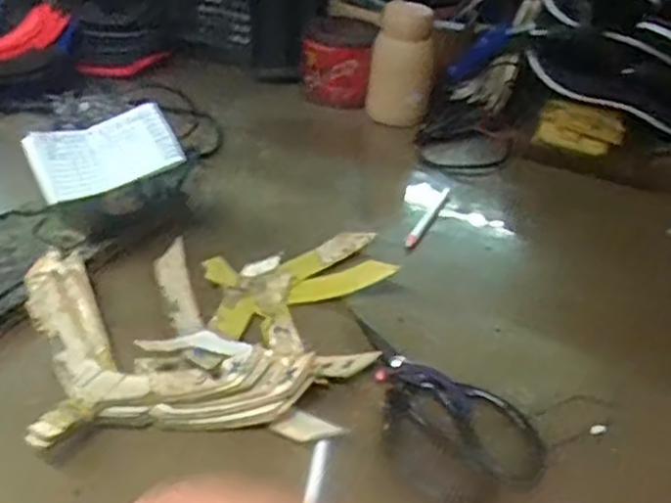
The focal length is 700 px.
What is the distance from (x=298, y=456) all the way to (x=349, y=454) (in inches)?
1.31

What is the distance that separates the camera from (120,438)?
0.450 meters

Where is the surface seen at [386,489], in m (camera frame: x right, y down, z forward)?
(0.033, 0.152, 0.450)

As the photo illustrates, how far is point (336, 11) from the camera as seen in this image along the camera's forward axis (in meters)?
0.958

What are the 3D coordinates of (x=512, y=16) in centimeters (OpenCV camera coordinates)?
(27.4, -36.5, 109.2)

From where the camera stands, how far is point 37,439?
421mm

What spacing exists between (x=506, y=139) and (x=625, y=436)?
40.2 centimetres

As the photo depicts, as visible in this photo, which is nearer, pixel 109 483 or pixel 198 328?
pixel 109 483

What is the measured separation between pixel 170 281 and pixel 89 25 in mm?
603

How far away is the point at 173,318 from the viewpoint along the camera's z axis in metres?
0.546

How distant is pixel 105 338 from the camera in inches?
20.51

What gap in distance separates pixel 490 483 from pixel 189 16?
0.766m

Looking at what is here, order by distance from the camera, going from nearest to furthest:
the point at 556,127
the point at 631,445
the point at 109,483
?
the point at 109,483 < the point at 631,445 < the point at 556,127

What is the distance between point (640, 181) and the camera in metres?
0.830

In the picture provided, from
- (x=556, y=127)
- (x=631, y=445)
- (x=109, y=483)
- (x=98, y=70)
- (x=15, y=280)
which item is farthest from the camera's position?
(x=98, y=70)

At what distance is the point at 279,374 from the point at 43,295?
0.191m

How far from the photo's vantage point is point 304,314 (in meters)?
0.582

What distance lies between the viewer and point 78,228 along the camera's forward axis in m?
0.603

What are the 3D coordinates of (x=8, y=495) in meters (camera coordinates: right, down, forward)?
(-0.194, 0.145, 0.418)

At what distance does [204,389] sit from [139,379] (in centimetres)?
4.7

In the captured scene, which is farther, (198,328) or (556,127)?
(556,127)

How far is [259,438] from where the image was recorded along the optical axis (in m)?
0.460

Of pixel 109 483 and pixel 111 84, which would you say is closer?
pixel 109 483
